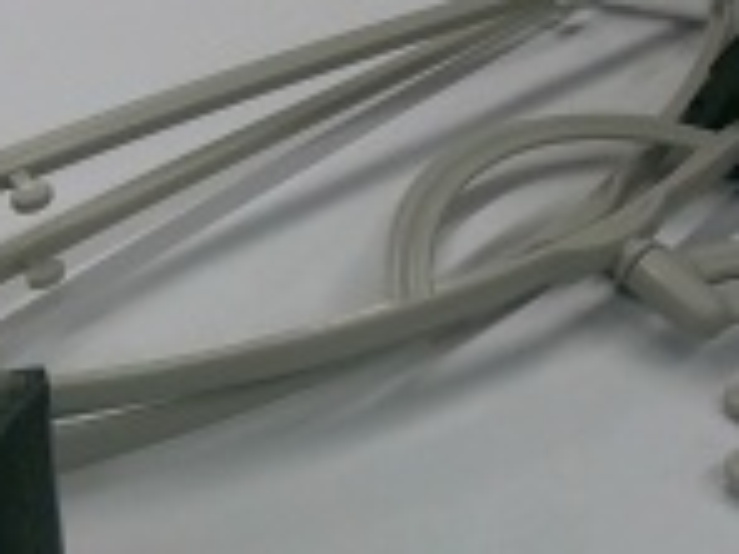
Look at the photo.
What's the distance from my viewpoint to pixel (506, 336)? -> 281 millimeters
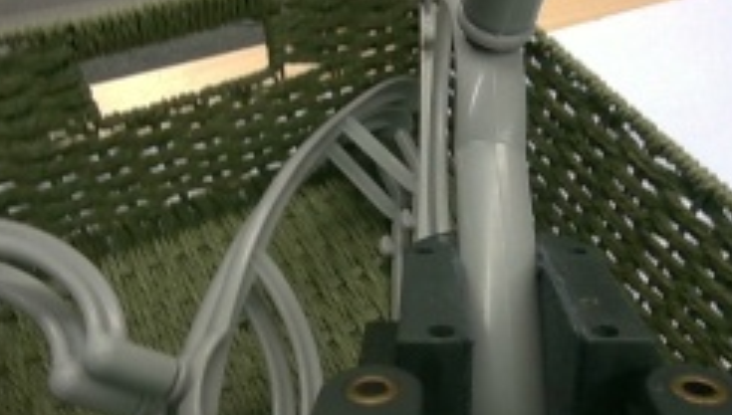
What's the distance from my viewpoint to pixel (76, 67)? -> 287 millimeters
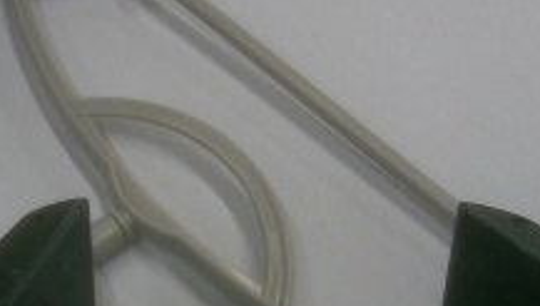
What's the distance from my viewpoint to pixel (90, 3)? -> 280 millimeters
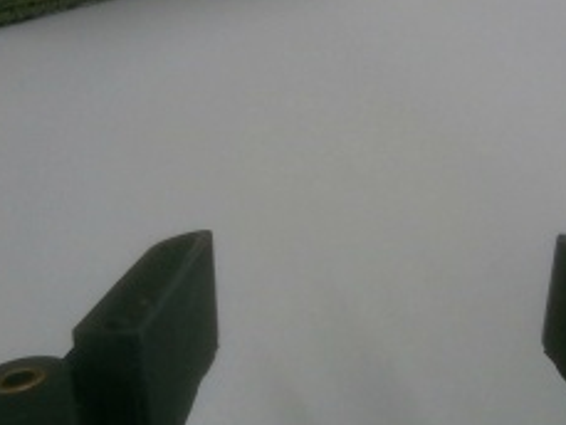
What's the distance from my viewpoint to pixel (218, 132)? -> 286 millimeters
